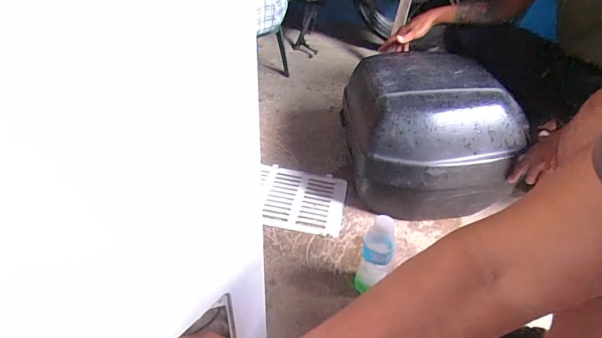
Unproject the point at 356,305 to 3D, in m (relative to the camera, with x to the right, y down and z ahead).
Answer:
(0.056, 0.137, 0.368)

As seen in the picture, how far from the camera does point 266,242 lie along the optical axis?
2.627 feet

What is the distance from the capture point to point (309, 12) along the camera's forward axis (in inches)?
63.28

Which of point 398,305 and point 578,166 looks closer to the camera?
point 578,166

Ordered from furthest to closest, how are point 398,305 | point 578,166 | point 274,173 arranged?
1. point 274,173
2. point 398,305
3. point 578,166

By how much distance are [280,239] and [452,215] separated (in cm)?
41.0

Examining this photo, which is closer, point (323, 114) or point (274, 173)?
point (274, 173)

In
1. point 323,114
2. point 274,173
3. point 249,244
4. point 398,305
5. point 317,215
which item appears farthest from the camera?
point 323,114

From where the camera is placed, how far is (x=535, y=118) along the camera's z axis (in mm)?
1045

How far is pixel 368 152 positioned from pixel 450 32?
0.464 meters

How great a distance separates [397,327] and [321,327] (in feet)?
0.260

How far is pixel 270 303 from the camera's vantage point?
0.672m

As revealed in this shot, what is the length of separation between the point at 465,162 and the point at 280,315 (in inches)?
18.13

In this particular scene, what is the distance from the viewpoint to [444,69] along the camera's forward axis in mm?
801

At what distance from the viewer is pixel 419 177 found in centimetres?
73.0

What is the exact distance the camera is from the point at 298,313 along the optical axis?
0.665 meters

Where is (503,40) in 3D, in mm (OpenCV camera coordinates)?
(524, -334, 950)

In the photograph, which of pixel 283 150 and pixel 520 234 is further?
pixel 283 150

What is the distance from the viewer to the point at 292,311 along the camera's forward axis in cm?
66.3

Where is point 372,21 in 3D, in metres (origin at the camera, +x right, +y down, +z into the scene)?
(0.320, -0.656, 1.627)

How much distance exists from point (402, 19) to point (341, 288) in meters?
1.222

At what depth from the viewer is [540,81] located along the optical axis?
3.222 ft

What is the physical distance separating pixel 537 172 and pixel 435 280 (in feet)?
1.717
